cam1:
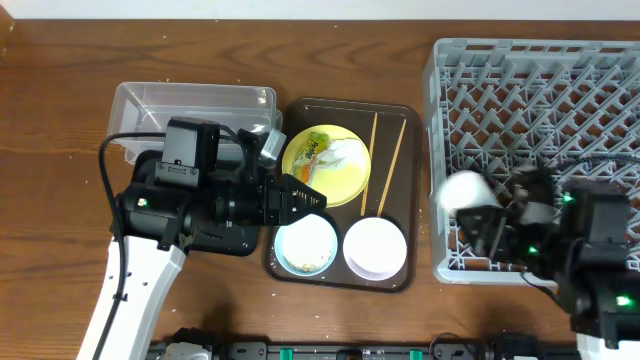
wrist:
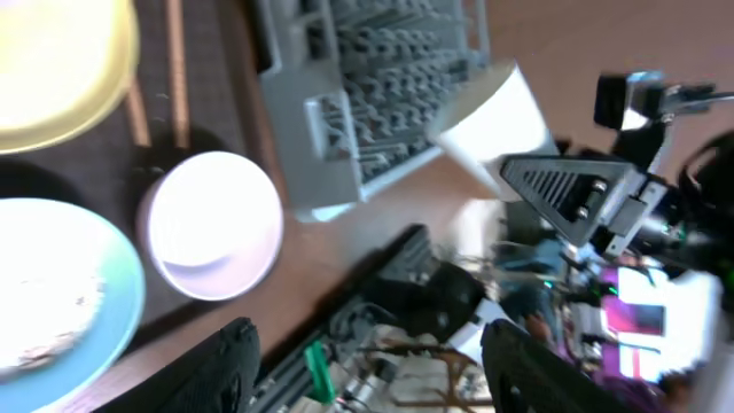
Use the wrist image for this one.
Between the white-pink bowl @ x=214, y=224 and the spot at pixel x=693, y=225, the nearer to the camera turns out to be the spot at pixel x=693, y=225.
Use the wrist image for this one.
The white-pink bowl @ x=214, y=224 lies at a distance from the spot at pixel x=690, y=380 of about 46.9 centimetres.
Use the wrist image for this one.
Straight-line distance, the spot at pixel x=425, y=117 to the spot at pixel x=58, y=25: 49.9 centimetres.
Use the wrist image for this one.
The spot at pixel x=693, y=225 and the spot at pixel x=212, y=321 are 40.3 centimetres apart.
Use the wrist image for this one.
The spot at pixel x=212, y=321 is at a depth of 34.5 centimetres.
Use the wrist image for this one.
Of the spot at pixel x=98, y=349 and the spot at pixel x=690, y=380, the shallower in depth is the spot at pixel x=98, y=349.
